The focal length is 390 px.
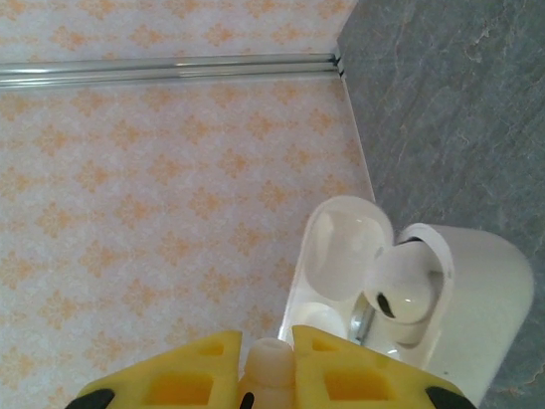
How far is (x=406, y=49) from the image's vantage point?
1.722ft

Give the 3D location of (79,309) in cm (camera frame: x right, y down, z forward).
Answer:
(-30.4, 16.5, 60.4)

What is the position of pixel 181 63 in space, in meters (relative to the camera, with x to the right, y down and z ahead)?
(-0.171, -0.265, 0.720)

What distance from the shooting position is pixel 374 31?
597 mm

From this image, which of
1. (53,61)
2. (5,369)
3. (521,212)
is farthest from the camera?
(53,61)

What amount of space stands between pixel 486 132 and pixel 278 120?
1.379 feet

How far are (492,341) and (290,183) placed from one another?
651 millimetres

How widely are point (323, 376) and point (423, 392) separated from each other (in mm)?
16

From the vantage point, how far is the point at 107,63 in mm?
690

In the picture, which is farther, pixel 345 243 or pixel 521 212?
pixel 521 212

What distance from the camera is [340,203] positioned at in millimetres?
98

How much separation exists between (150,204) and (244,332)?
0.27 metres

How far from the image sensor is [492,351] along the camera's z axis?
0.09 m

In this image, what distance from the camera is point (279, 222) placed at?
70.9cm

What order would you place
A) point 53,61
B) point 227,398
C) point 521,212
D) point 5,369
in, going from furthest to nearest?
point 53,61 > point 5,369 > point 521,212 > point 227,398

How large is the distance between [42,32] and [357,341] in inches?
27.51

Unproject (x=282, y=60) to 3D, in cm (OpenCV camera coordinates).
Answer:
(2.1, -28.7, 76.8)

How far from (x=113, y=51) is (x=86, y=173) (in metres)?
0.22

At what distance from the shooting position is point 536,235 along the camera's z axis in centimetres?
37.0

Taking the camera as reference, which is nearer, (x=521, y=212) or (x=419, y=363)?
(x=419, y=363)

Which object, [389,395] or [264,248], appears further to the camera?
[264,248]

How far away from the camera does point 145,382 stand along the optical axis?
0.07 metres

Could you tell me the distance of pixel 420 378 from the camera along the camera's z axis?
0.07 m
